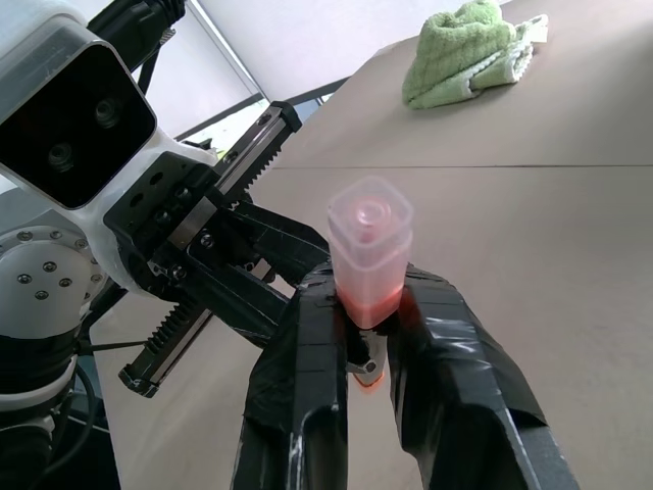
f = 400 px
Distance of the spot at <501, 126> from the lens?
Around 36.3cm.
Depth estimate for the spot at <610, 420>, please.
Around 16.8cm.
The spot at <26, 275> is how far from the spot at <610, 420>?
Around 27.2cm.
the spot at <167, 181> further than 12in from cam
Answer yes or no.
No.
